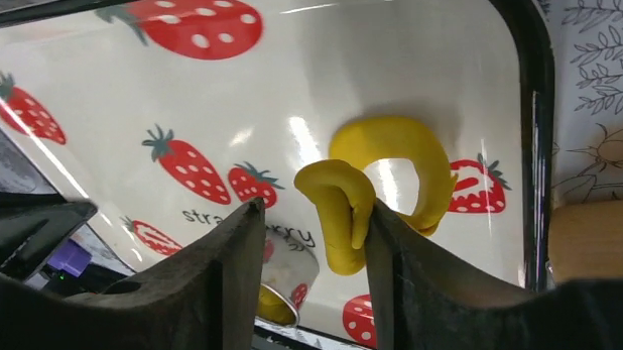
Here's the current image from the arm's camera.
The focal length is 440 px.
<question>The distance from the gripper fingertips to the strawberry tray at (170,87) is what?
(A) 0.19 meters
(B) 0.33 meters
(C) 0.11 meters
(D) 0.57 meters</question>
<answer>(C) 0.11 meters</answer>
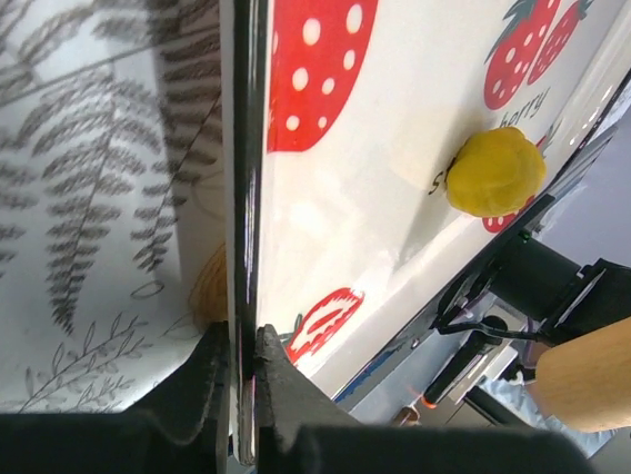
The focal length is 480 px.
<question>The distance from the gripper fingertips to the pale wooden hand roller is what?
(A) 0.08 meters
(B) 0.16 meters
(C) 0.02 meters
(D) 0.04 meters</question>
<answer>(B) 0.16 meters</answer>
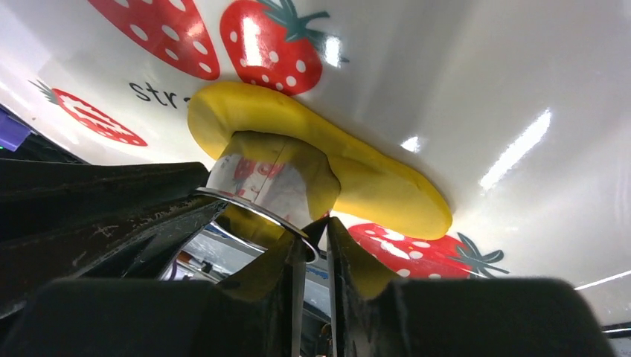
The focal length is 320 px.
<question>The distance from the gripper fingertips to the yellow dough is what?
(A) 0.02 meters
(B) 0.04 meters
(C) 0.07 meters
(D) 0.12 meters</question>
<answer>(B) 0.04 meters</answer>
